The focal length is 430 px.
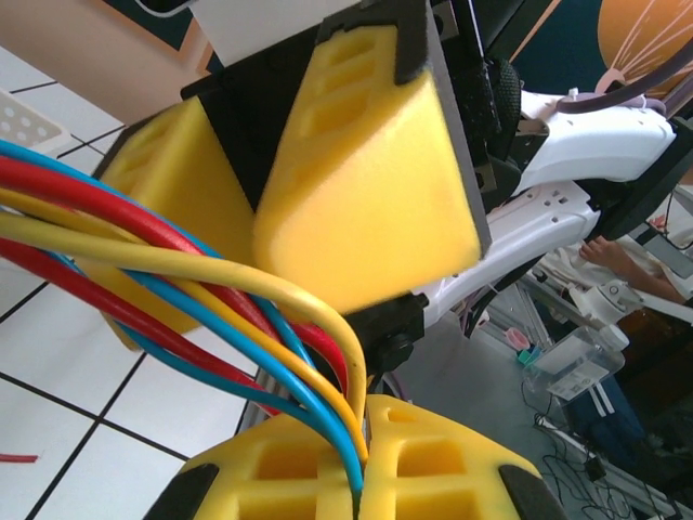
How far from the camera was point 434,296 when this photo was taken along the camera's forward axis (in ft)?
1.239

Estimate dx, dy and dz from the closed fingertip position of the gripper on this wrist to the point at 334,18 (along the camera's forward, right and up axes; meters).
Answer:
(0.010, -0.004, 0.093)

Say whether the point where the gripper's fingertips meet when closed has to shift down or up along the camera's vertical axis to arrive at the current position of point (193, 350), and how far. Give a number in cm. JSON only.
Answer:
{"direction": "up", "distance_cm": 2.1}

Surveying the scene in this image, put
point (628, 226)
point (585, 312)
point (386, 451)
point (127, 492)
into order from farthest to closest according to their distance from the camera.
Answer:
point (585, 312), point (628, 226), point (127, 492), point (386, 451)

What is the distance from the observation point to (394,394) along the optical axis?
0.509 m

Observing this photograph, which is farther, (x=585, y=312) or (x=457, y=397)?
(x=585, y=312)

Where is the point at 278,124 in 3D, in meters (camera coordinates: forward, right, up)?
(0.129, -0.020, 0.042)

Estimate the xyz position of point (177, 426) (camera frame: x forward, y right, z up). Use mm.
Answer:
(337, -133, -130)

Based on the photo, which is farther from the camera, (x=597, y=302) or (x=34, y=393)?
(x=597, y=302)

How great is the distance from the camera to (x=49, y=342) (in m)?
0.326

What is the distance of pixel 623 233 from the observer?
0.402m

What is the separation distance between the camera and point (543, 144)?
0.891 feet

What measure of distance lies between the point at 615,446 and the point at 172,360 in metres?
0.805

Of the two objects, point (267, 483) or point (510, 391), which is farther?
point (510, 391)

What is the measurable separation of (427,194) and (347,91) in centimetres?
2.3

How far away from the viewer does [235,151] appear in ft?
0.399

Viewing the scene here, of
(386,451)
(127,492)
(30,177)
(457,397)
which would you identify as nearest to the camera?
(30,177)

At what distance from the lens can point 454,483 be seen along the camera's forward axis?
2.38 inches

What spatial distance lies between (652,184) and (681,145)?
35mm

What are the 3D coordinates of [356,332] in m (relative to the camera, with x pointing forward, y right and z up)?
(0.371, 0.011, -0.060)

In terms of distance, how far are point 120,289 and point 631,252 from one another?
32.60 inches

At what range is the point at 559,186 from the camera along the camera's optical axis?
408 mm

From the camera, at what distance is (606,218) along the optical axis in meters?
0.393

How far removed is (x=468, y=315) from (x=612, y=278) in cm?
70.1

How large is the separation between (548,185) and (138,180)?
0.407m

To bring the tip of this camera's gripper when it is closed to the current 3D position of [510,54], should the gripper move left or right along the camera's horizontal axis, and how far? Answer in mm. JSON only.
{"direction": "right", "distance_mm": 79}

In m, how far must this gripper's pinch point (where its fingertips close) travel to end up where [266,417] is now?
0.326
